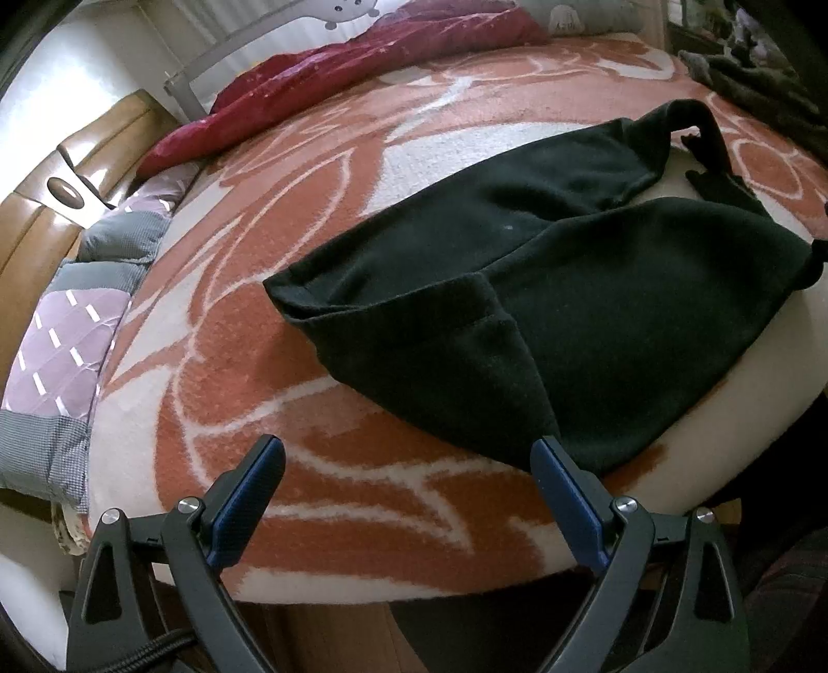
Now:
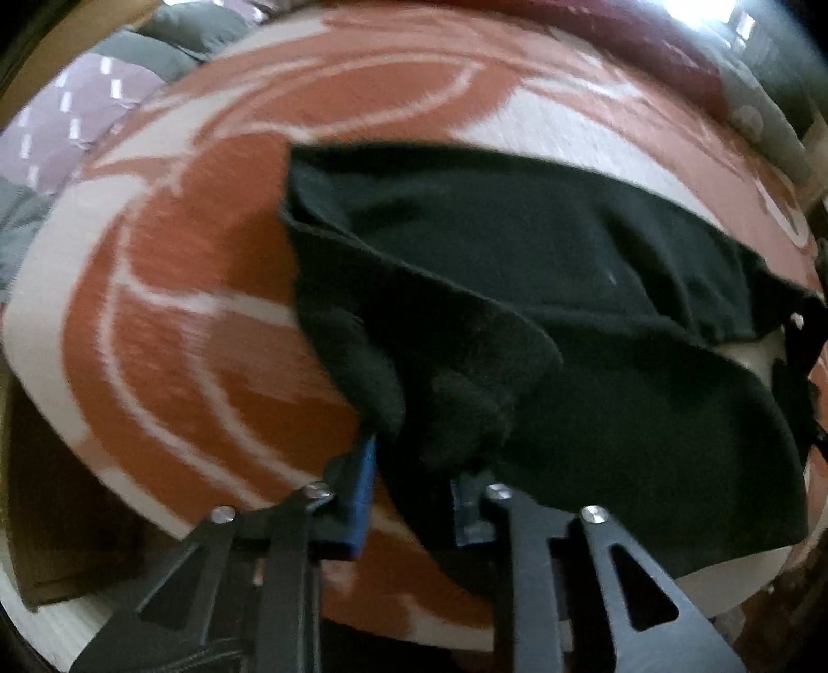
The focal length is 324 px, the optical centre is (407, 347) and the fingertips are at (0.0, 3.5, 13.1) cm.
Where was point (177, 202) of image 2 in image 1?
[207, 365]
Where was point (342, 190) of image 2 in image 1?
[316, 291]
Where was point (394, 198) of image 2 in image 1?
[350, 277]
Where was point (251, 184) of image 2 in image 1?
[255, 325]
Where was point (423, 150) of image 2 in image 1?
[349, 237]
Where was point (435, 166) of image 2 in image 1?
[362, 241]
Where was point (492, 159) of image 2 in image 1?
[394, 213]
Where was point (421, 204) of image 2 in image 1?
[364, 270]
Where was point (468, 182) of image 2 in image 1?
[388, 237]
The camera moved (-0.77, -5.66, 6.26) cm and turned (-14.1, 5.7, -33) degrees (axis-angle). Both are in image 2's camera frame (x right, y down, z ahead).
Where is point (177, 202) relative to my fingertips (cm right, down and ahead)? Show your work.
In image 1: (207, 365)
Lens distortion: too large to triangulate
Depth ≈ 19.6 cm
Right of the camera ≈ -19.0 cm
Down from the camera ≈ -12.0 cm
Offset = (right, down, depth) - fingertips = (-19.0, -12.0, 19.6) - (0.0, 3.5, 13.1) = (-19.0, -15.5, 6.5) cm
Between the fingers? no
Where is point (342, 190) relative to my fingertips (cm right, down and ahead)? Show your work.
In image 1: (316, 291)
Lens distortion: too large to triangulate
Depth ≈ 18.0 cm
Right of the camera ≈ -4.0 cm
Down from the camera ≈ -9.7 cm
Offset = (right, down, depth) - fingertips = (-4.0, -9.7, 18.0) - (0.0, 3.5, 13.1) = (-4.0, -13.2, 4.9) cm
Between the fingers? no
